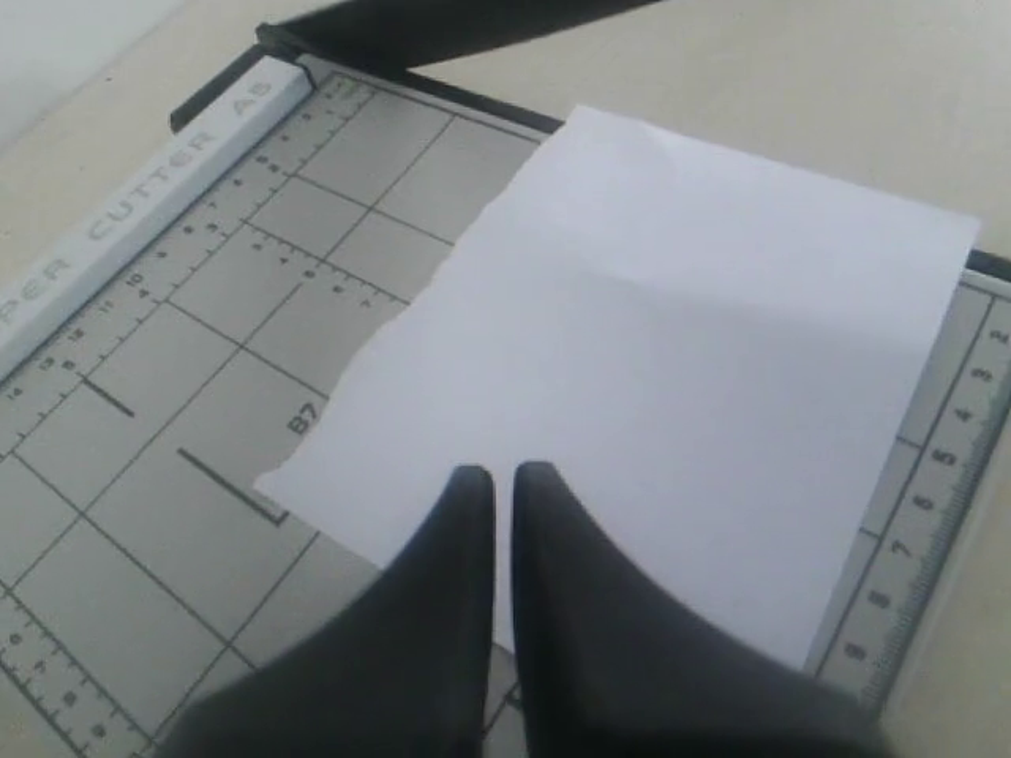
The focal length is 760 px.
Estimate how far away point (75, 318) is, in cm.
20.3
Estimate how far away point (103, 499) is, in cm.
17.1
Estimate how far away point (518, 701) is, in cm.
7.8
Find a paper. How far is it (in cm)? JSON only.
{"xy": [664, 349], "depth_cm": 16.4}
